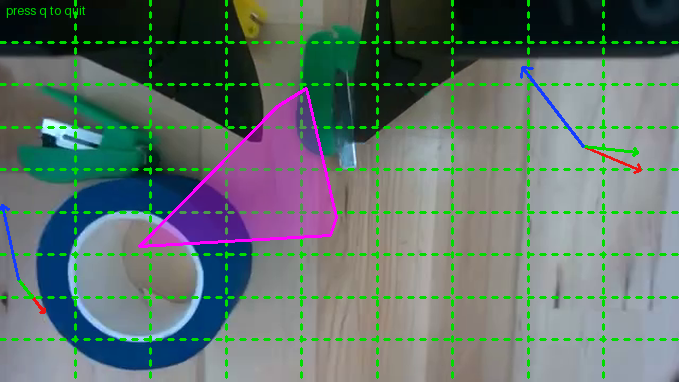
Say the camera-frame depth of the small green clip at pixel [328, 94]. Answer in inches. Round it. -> Close to 4 inches.
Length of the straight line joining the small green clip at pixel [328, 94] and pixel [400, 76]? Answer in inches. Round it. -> About 2 inches.
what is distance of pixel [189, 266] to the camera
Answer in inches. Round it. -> 5 inches.
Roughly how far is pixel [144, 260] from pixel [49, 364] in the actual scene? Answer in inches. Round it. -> Straight line: 2 inches.
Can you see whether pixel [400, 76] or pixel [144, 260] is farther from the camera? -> I'd go with pixel [144, 260].
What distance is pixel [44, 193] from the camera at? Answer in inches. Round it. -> About 5 inches.
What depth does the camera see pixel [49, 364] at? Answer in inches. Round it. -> The camera is 5 inches from pixel [49, 364].
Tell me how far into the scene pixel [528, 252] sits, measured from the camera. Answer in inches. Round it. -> 5 inches, roughly.
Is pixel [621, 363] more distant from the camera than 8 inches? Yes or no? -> no
